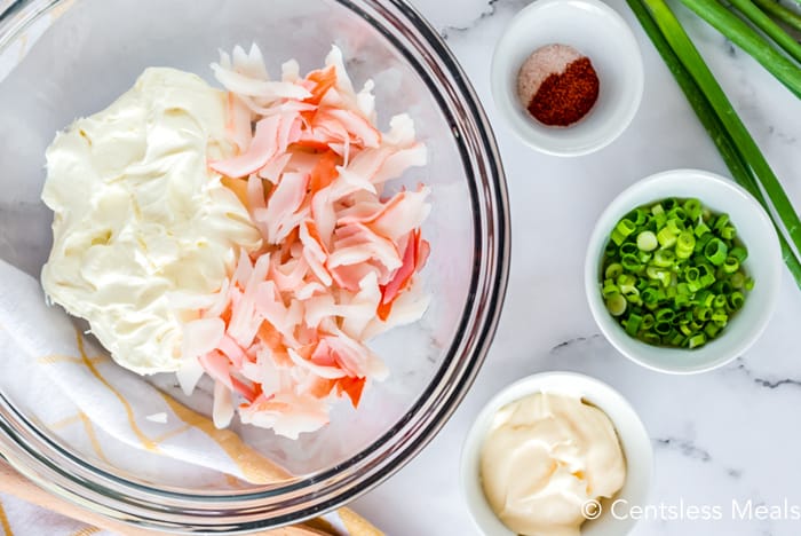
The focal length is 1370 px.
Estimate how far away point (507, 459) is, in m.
0.615
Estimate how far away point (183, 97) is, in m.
0.556
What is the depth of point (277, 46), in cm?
60.5
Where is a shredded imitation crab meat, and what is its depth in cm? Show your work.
Location: (309, 245)
Opposite edges: (288, 434), (333, 49)
Size in the image = √((333 - 288)² + (434 - 49)²) = 388 px
True size ≈ 15.9 cm
Depth = focal length × true size / size in the image = 1370 × 15.9 / 388 = 56.1 cm
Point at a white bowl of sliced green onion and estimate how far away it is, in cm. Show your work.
Location: (683, 270)
Opposite edges: (656, 369), (711, 174)
Size in the image = √((711 - 656)² + (369 - 174)²) = 203 px
True size ≈ 9.1 cm
Depth = focal length × true size / size in the image = 1370 × 9.1 / 203 = 61.4 cm
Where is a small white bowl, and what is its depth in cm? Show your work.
Location: (753, 266)
Opposite edges: (684, 373), (705, 172)
Size in the image = √((705 - 684)² + (373 - 172)²) = 202 px
True size ≈ 9.0 cm
Depth = focal length × true size / size in the image = 1370 × 9.0 / 202 = 61.0 cm
